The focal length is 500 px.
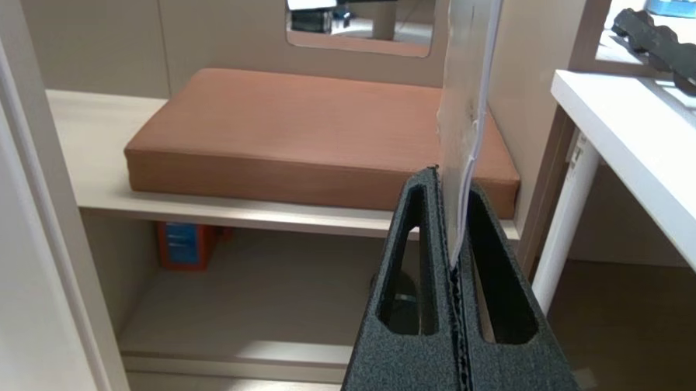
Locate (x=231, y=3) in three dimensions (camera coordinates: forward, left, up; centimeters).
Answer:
(118.4, 25.9, 43.3)

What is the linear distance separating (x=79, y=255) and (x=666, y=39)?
85.7 centimetres

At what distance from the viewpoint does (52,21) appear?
1.227 metres

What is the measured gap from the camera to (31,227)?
0.652 metres

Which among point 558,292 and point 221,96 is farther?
point 558,292

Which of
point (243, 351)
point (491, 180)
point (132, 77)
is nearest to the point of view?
point (491, 180)

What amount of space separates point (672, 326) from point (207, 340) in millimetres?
1185

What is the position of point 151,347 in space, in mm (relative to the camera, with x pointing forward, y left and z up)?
(1088, 407, -321)

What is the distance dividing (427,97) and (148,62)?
671 millimetres

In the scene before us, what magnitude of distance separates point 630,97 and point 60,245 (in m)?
0.759

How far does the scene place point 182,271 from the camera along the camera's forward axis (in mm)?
1271

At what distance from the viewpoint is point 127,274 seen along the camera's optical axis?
112.1cm

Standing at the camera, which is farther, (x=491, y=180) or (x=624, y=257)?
(x=624, y=257)

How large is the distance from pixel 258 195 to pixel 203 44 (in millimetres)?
509

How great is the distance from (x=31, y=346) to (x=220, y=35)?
2.506ft

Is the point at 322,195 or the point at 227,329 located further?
the point at 227,329

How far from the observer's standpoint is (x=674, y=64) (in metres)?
0.629

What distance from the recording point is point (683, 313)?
1.318m

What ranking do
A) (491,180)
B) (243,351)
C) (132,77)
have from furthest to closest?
(132,77), (243,351), (491,180)

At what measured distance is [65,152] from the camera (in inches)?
41.08

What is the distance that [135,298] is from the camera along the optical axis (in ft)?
3.799

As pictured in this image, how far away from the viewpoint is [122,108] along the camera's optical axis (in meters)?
1.239

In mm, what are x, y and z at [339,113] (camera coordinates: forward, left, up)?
(1055, 13, 168)
